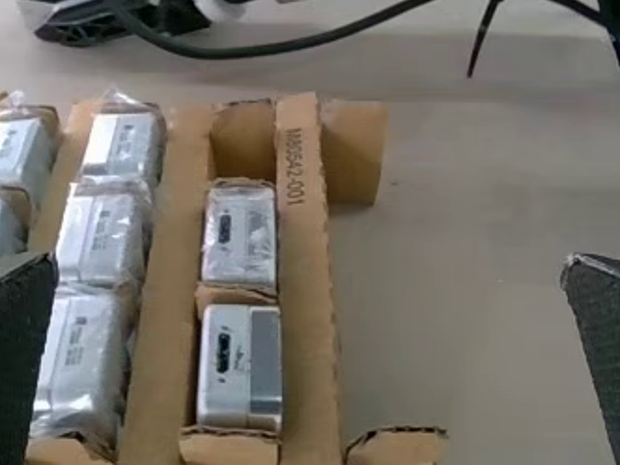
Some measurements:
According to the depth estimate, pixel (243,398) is 193 mm from the camera.
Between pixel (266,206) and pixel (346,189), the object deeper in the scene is pixel (346,189).
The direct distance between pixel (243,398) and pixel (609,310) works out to 115 mm.
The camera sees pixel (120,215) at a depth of 239 mm.
